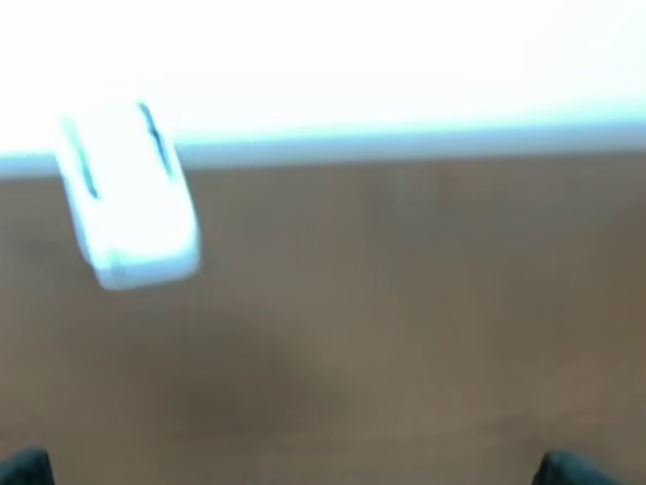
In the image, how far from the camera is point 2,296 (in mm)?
450

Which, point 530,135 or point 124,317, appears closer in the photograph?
point 124,317

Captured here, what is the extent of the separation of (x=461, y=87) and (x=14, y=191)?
471mm

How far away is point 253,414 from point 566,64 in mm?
538

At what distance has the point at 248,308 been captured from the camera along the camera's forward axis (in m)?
0.49

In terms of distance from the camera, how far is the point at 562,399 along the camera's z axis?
1.629 feet

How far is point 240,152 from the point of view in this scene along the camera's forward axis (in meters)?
0.60

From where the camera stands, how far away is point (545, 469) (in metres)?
0.09

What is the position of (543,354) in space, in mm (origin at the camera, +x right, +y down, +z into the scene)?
(186, 96, 522)

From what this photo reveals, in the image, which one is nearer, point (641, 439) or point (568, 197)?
point (641, 439)

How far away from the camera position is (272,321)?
0.49 meters

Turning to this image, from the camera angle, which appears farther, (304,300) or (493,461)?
(304,300)

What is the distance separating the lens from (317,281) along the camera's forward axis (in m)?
0.52

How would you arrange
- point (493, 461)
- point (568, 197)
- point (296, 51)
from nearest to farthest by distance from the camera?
1. point (493, 461)
2. point (296, 51)
3. point (568, 197)

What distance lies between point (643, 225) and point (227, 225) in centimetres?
43.7

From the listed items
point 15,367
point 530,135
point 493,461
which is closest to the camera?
point 15,367

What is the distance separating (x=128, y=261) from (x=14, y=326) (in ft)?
0.33

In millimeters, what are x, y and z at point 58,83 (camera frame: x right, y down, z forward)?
(-230, -138, 521)

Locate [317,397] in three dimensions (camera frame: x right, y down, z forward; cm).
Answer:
(-0.5, 11.7, 45.2)

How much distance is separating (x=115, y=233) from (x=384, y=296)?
230 millimetres

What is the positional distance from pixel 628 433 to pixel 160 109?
0.49 metres

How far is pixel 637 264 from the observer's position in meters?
0.61

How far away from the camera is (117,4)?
0.48 metres
